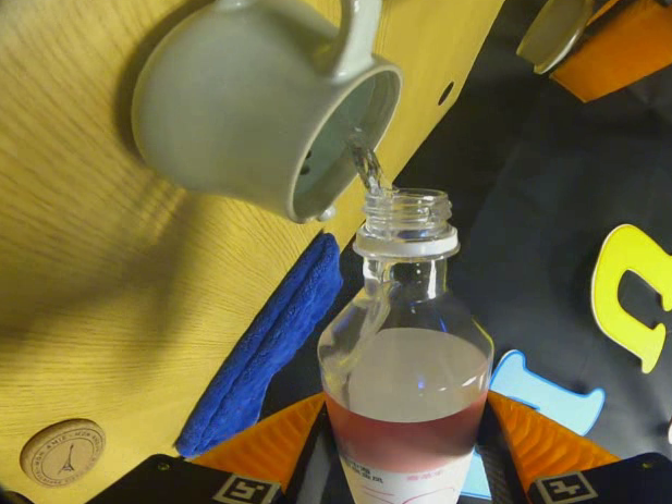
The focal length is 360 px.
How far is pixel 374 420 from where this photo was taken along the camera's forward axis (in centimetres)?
10.0

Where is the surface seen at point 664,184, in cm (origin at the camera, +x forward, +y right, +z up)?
(56.9, 80.3, 19.4)

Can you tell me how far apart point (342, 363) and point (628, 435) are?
80.7cm

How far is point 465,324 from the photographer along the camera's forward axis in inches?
4.11

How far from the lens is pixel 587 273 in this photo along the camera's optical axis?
544mm

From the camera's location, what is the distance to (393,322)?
104 millimetres

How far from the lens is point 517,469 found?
0.236ft

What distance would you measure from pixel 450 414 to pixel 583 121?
0.826 metres

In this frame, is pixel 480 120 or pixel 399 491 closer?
pixel 399 491

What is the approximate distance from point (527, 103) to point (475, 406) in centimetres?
73.9

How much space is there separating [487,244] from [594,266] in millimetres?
244

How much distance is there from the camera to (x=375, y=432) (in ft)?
0.332

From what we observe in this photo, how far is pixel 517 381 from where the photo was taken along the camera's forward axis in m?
0.485

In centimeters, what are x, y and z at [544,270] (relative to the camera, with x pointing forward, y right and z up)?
(54.5, 36.6, -4.0)

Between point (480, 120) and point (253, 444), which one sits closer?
point (253, 444)

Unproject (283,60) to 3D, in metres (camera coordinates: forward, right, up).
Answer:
(0.057, -0.012, 0.040)

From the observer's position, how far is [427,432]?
97 mm

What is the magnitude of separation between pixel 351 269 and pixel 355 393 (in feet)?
1.548

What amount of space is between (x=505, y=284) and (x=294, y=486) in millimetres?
549

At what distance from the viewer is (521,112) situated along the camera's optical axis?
0.601 meters
